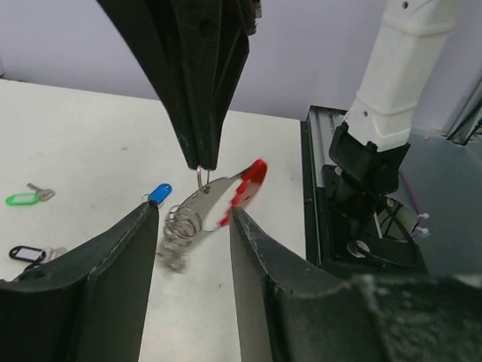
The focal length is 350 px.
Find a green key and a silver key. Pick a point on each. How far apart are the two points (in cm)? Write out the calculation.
Green key: pixel (17, 199), depth ≈ 51.6 cm
Silver key: pixel (47, 194), depth ≈ 53.0 cm
Gap in the image plane ≈ 4.0 cm
Depth gap = 53.0 - 51.6 = 1.4 cm
Straight-line distance = √(gap in the image plane² + depth gap²) = √(4.0² + 1.4²) = 4.2 cm
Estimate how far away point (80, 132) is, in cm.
65.8
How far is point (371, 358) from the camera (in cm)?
3.0
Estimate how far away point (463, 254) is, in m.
0.486
